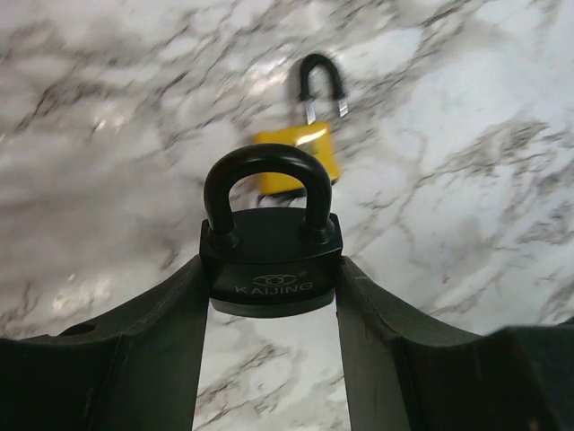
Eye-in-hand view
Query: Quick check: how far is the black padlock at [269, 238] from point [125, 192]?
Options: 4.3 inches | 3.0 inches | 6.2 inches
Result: 4.3 inches
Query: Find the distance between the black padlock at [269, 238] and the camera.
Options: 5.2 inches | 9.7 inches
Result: 5.2 inches
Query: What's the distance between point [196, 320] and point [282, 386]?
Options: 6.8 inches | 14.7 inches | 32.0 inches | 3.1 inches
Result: 6.8 inches
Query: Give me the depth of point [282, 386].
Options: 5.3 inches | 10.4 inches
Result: 10.4 inches
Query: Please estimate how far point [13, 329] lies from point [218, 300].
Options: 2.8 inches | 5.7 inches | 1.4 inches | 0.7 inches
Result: 5.7 inches
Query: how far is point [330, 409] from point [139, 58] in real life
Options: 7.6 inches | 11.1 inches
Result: 11.1 inches
